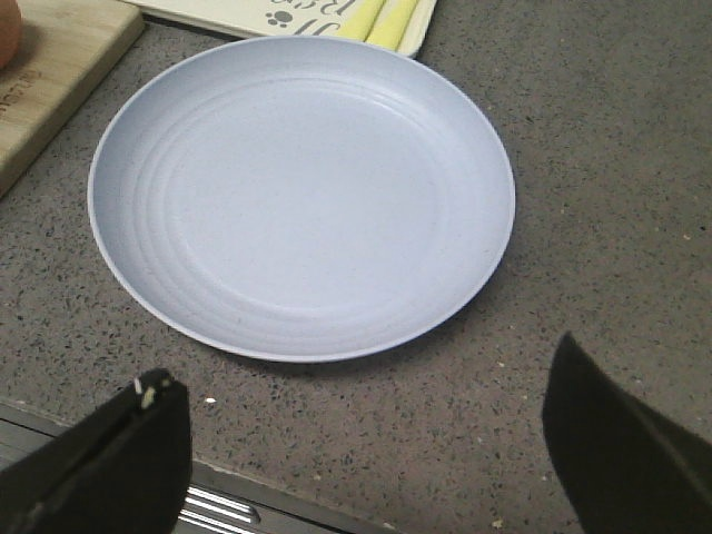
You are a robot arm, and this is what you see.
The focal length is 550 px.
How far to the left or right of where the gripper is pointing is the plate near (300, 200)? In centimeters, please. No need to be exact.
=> left 3 cm
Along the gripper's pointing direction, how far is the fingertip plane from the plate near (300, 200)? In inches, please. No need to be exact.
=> 8 in
